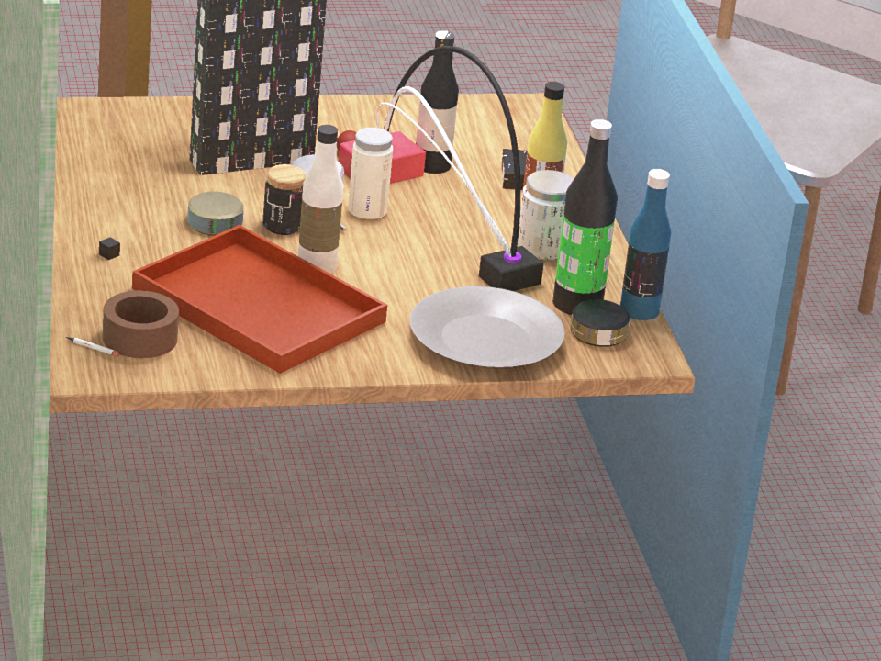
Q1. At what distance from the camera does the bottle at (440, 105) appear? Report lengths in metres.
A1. 4.68 m

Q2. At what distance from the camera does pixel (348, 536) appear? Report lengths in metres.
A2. 4.92 m

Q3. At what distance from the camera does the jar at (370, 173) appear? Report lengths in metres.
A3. 4.54 m

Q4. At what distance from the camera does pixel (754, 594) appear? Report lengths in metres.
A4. 4.88 m

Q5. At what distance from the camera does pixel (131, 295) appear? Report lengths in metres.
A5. 4.24 m

